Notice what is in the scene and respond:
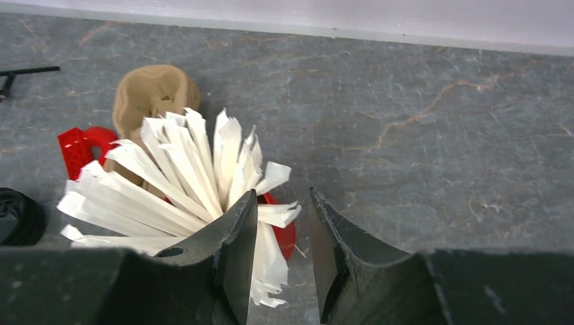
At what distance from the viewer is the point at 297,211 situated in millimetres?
191

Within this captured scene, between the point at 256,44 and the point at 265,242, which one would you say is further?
the point at 256,44

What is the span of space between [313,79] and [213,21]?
8.45 inches

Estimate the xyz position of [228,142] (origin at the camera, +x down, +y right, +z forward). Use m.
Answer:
(-0.014, -0.038, 0.194)

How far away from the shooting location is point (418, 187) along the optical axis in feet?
1.24

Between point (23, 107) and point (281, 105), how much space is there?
0.46m

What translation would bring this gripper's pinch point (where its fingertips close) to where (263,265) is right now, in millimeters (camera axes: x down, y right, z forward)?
(47, -12, 33)

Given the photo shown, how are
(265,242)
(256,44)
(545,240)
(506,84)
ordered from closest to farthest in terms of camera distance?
(265,242) → (545,240) → (506,84) → (256,44)

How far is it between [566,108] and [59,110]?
764 mm

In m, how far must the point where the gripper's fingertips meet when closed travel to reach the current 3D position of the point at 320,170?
0.26

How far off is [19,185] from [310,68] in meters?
0.50

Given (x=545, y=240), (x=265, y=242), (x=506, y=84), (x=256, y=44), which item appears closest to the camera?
(x=265, y=242)

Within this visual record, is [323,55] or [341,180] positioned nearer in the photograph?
[341,180]

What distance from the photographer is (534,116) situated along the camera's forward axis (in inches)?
15.02

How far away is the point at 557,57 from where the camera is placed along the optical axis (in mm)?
400

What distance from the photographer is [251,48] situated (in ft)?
1.56

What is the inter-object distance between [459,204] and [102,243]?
38.1cm

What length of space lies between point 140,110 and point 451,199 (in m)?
0.43

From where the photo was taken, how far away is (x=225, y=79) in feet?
1.53

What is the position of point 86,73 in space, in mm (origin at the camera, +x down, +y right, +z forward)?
(-159, -353, 513)

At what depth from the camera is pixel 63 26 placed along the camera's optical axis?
1.818ft

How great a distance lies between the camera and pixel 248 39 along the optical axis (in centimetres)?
48.2

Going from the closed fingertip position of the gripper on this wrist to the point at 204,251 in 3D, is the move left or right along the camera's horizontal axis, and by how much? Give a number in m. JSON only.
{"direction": "left", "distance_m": 0.019}

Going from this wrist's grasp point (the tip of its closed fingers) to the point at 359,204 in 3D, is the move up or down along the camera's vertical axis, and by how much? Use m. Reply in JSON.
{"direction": "down", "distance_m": 0.037}

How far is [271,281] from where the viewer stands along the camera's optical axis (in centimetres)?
18.1

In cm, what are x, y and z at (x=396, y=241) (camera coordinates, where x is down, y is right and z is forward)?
(9.7, 13.8, 36.3)

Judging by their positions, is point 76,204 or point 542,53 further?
point 542,53
